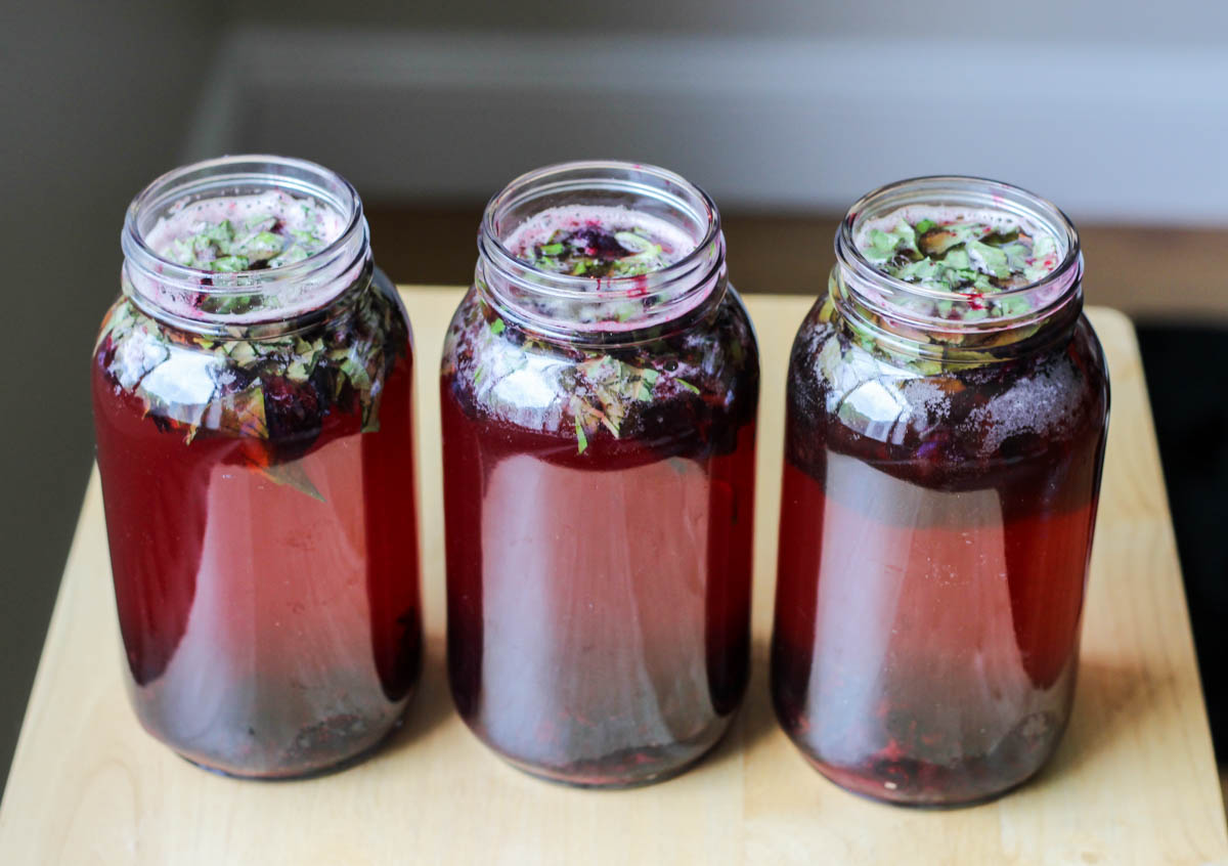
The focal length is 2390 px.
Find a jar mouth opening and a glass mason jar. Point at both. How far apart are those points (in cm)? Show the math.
Jar mouth opening: at (244, 284), depth ≈ 66.5 cm
Glass mason jar: at (938, 496), depth ≈ 68.1 cm
Offset across the image ≈ 20.4 cm
Depth offset = 68.1 − 66.5 = 1.6 cm
Straight-line distance = √(offset across the image² + depth offset²) = √(20.4² + 1.6²) = 20.5 cm
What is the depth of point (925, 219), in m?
0.72
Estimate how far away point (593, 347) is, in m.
0.68
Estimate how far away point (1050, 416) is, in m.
0.67
